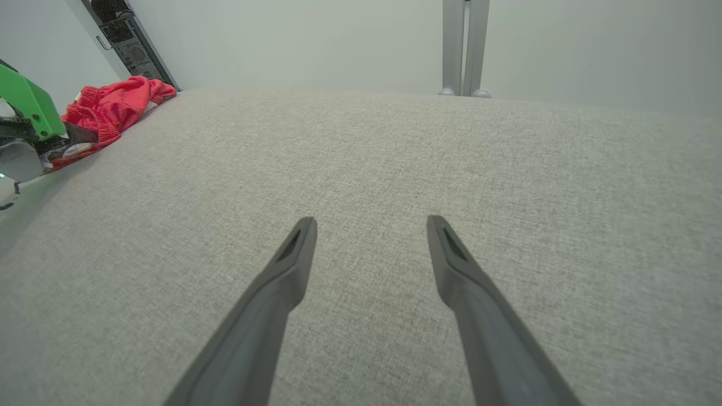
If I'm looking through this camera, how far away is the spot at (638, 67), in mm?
419 millimetres, roughly.
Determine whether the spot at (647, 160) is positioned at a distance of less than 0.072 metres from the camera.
no
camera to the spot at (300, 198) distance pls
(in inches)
7.6 inches or so.
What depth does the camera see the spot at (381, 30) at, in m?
It's roughly 0.566 metres from the lens.
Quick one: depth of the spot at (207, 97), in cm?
Depth: 42.2 centimetres.
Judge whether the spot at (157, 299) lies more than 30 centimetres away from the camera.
no
